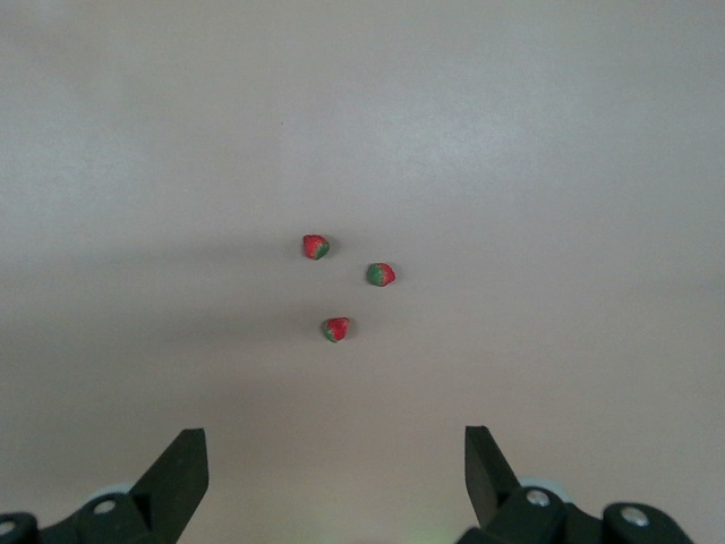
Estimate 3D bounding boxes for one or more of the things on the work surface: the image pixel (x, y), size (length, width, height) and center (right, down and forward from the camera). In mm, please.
1. red strawberry: [315, 247]; [31, 31, 22]; [-62, -33, 590] mm
2. red strawberry: [381, 274]; [34, 26, 21]; [27, 3, 596] mm
3. red strawberry: [335, 330]; [35, 31, 20]; [-36, 80, 614] mm

